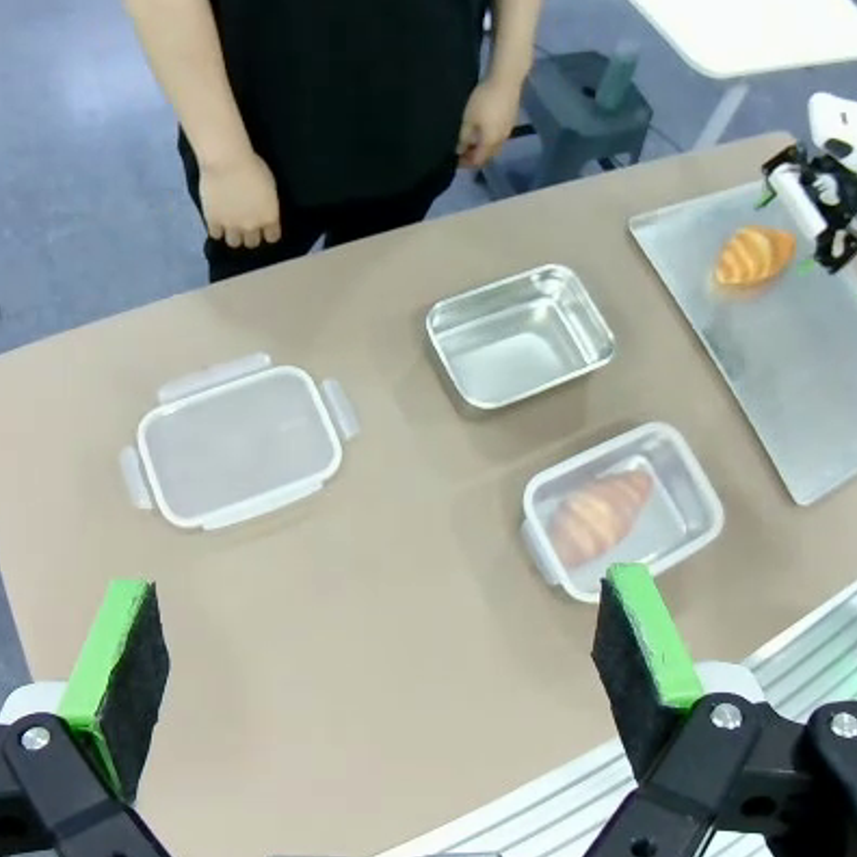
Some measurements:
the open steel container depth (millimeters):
859
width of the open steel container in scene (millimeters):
177
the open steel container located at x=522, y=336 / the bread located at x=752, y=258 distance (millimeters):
322
